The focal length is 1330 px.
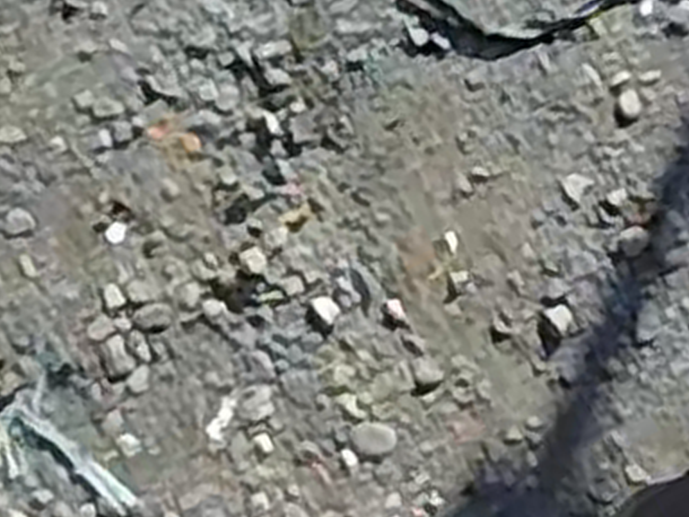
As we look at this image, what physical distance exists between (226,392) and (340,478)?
0.509 feet

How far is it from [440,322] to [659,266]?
0.835 ft

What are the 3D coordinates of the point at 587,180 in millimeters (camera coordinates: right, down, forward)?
(278, -89, 1502)

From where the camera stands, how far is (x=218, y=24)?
1559 millimetres

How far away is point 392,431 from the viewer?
1453 mm

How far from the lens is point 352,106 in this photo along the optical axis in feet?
5.027

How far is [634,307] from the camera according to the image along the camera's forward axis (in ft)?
4.806

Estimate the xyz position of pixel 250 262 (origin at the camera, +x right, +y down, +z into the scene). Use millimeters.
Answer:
(-103, 5, 1499)

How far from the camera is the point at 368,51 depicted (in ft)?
5.076

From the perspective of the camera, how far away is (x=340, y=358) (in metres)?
1.472

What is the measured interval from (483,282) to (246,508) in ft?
1.156

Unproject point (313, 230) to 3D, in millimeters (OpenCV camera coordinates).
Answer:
(-34, -31, 1502)

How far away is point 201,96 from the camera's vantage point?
1541 millimetres

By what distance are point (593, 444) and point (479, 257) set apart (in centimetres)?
24.1

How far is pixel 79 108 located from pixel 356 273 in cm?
37.1

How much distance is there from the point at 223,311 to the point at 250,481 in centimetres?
18.7

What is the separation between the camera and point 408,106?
152.9 cm

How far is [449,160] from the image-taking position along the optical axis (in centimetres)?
151.5
